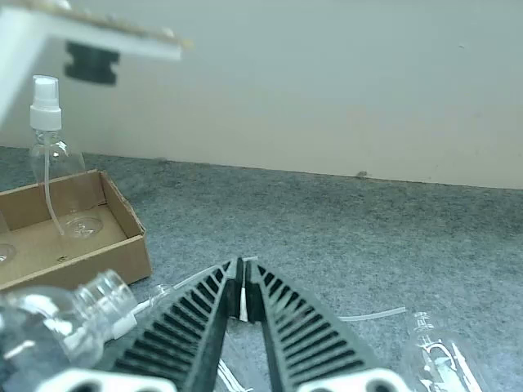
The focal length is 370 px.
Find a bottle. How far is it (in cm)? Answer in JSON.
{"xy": [55, 158], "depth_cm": 31.9}
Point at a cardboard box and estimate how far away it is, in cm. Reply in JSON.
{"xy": [50, 259], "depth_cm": 32.8}
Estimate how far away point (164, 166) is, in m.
0.494
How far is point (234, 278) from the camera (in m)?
0.119
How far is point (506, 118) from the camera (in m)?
0.392
